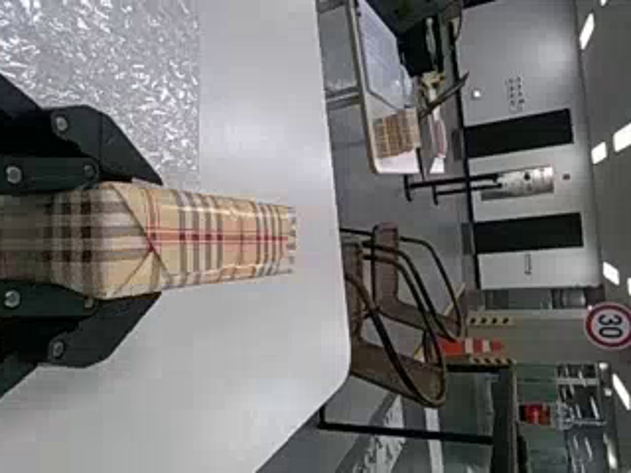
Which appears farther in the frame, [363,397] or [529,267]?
[529,267]

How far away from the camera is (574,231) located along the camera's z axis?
8606 mm

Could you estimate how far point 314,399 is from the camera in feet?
1.412

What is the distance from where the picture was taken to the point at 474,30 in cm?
879.5

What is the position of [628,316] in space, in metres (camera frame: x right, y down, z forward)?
(2.936, 0.752, 3.868)

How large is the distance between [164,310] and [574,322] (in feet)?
25.679

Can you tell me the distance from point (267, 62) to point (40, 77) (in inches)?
9.93

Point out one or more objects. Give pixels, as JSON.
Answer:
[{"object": "plaid box", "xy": [225, 239]}]

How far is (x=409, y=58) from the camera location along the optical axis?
1499mm

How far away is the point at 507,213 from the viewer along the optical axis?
9.198 metres

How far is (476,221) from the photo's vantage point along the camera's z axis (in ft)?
31.182

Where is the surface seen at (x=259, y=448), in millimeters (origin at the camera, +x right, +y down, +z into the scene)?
(-43, 165, 335)

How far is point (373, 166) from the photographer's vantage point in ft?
3.572

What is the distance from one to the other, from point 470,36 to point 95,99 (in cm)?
1014.8

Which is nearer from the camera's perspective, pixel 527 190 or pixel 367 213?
pixel 367 213

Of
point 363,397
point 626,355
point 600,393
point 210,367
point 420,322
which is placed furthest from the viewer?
point 600,393

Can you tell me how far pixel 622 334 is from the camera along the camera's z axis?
389.9 cm

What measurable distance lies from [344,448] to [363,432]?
20.60 inches
